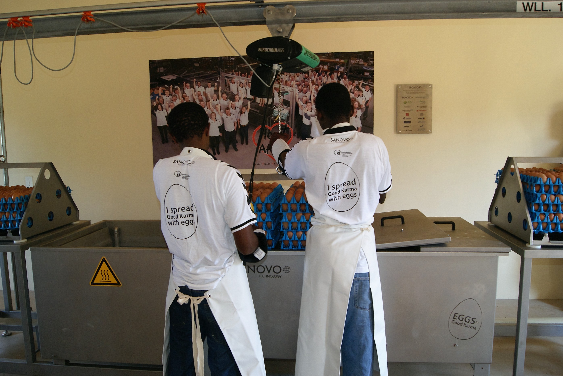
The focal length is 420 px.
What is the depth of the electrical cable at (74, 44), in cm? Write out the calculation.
Opposite edges: (31, 46), (76, 46)
Actual span ≈ 26.3 cm
Span in the image = 76 − 31 = 45 px
Distance from the camera = focal length × actual span / span in the image = 420 × 26.3 / 45 = 245.5 cm
